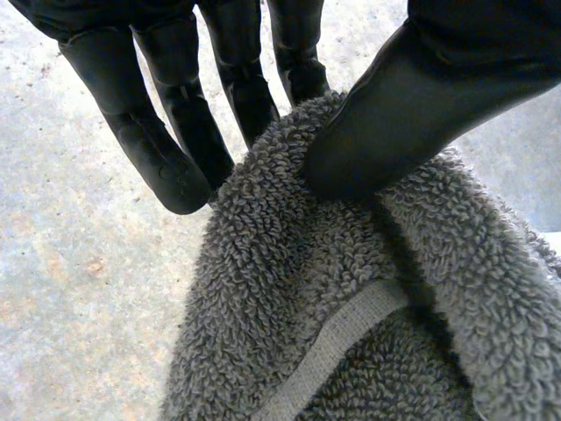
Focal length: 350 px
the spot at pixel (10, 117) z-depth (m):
0.589
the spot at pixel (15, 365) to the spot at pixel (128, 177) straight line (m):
0.357
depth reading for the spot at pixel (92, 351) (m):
0.592
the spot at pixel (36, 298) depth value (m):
0.574
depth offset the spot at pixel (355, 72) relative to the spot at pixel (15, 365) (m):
0.307
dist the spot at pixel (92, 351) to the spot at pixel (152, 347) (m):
0.098
